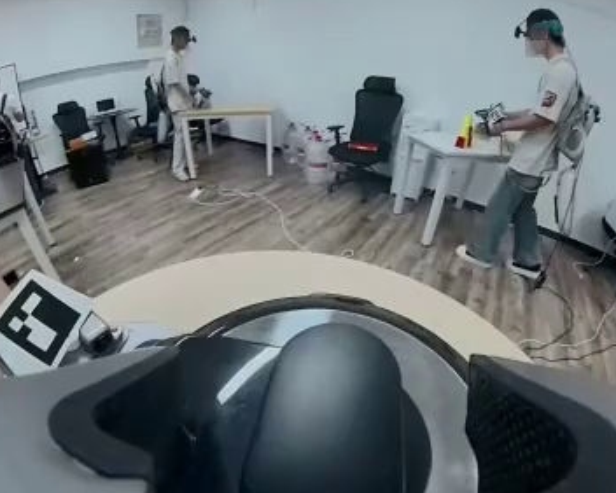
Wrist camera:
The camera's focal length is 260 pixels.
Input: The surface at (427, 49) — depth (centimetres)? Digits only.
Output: 201
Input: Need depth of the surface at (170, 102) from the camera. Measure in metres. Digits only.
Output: 2.53
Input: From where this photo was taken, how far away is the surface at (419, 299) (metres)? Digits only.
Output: 0.53
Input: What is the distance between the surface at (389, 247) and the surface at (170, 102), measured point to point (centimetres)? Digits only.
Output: 275
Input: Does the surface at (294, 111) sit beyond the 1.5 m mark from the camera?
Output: Yes
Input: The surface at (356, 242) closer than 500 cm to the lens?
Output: Yes
